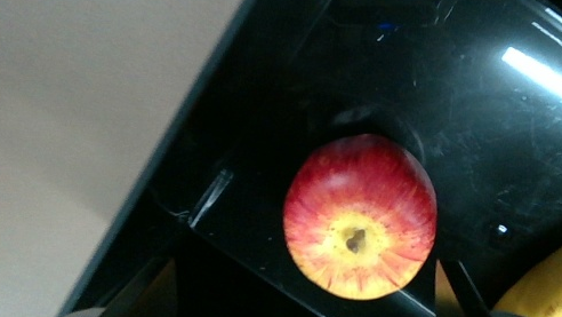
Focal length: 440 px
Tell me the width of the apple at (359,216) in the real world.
Measured across, the apple at (359,216) comes to 6.4 centimetres.
